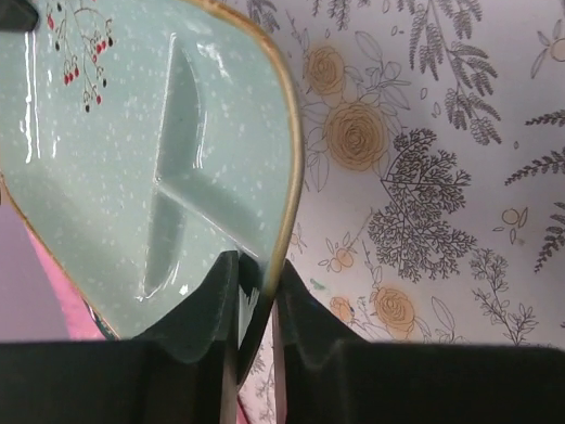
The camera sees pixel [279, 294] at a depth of 10.7 cm.
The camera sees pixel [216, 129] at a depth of 15.2 cm.
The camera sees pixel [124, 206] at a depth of 20.2 cm.
